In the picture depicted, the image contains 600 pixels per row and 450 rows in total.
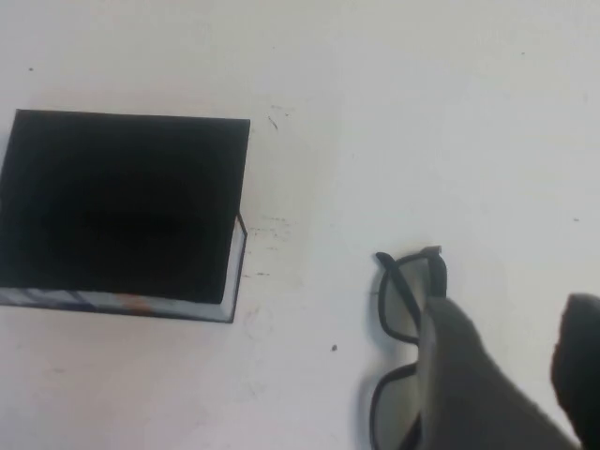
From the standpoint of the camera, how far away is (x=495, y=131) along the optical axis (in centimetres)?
43.0

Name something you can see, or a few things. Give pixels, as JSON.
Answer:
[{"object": "glasses", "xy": [408, 305]}]

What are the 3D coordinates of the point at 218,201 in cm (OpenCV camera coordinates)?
(-4.8, -2.0, 37.2)

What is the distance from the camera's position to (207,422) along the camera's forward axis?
351 millimetres

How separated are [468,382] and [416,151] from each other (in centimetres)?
36.1

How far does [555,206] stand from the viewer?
39.9 centimetres

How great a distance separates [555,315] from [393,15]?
28.0 centimetres

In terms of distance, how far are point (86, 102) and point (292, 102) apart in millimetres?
169

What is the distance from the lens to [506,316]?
367 mm

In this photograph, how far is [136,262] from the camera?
35.5 centimetres

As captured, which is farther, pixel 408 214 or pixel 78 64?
pixel 78 64

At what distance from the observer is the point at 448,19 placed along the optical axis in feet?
1.575

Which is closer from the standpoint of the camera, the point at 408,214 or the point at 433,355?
the point at 433,355

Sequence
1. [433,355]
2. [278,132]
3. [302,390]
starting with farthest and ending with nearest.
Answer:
[278,132], [302,390], [433,355]

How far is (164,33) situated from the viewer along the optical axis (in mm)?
493

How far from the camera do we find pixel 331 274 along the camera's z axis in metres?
0.388

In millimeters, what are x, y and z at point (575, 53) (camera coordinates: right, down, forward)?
(227, -142, 456)

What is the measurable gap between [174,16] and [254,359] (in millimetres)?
314
